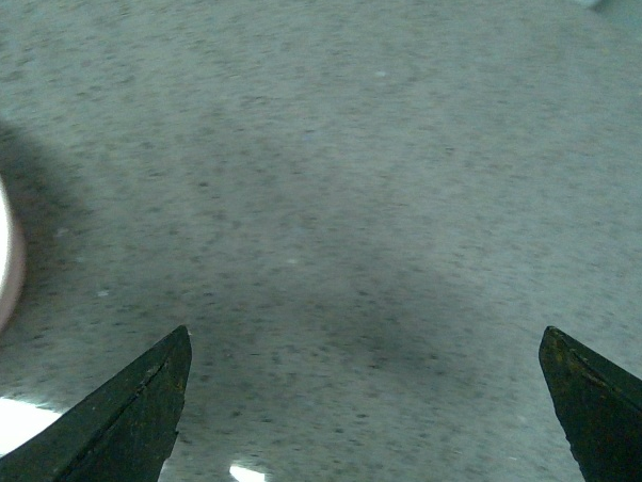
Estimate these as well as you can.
Prompt: Camera distance of point column 108, row 415?
[a] 0.010 m [b] 0.019 m [c] 0.036 m [d] 0.070 m
Response: d

Prompt: Which of these is closer to the viewer: point column 221, row 204 or point column 173, row 386?
[a] point column 173, row 386 [b] point column 221, row 204
Response: a

Prompt: I need to know which is nearer the camera, point column 523, row 84 or point column 39, row 343.
[a] point column 39, row 343 [b] point column 523, row 84
Response: a

Prompt: Taking 0.1 m as the threshold, is point column 35, row 410 beyond it from the camera?
[a] Yes [b] No
Response: a

Prompt: How much is the distance from point column 173, row 386 to point column 523, row 84?
[a] 0.125 m [b] 0.273 m
Response: b

Prompt: How far does point column 358, row 44 lie from the point of view of this shot?
[a] 0.115 m [b] 0.241 m [c] 0.505 m [d] 0.055 m
Response: b

Prompt: Estimate the real-world distance between point column 35, row 410 and point column 358, row 44.
[a] 0.665 m [b] 0.395 m [c] 0.234 m
Response: c

